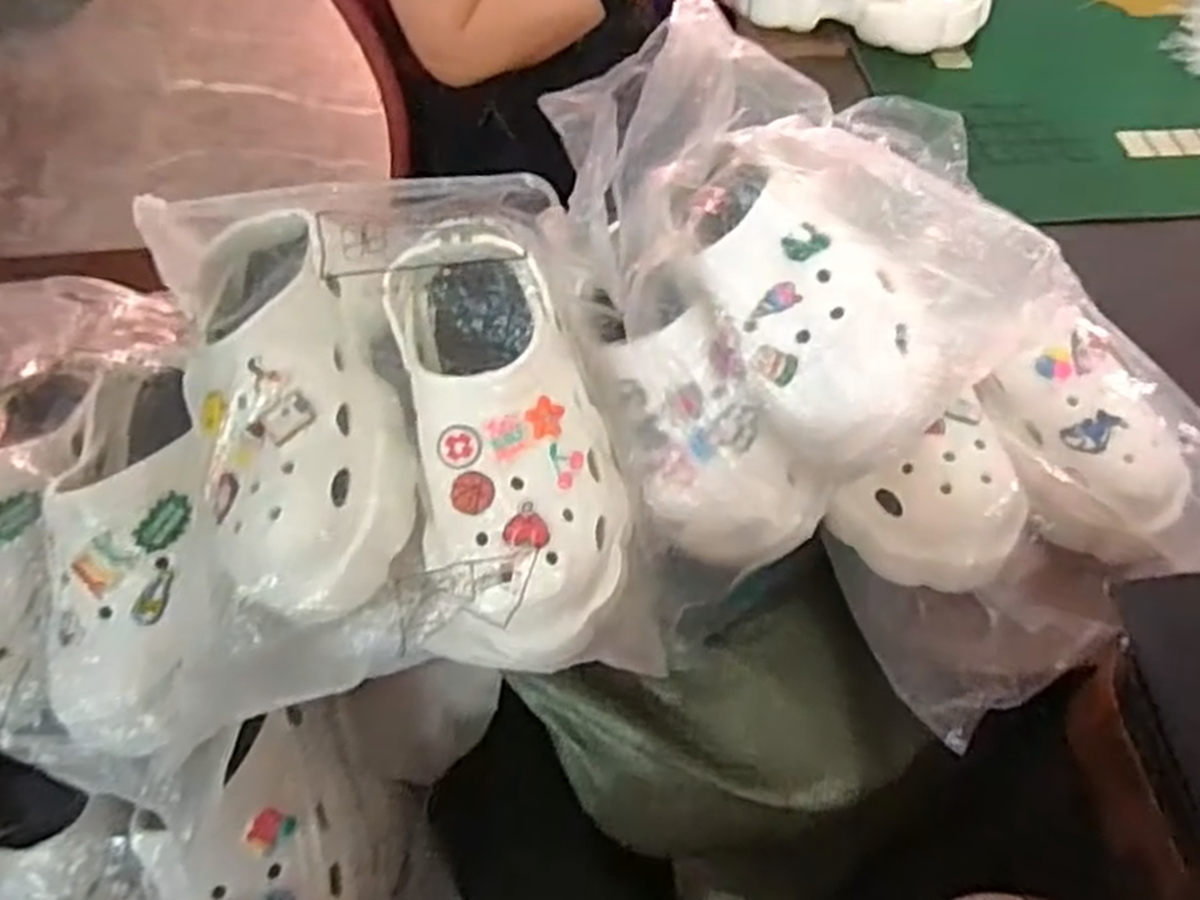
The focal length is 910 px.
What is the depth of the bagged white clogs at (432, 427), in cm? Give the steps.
Opposite edges: (136, 203), (663, 668)
True span ≈ 42.6 cm
Span in the image = √((663 - 136)² + (668 - 203)²) = 703 px
Depth = focal length × true span / span in the image = 910 × 42.6 / 703 = 55.1 cm
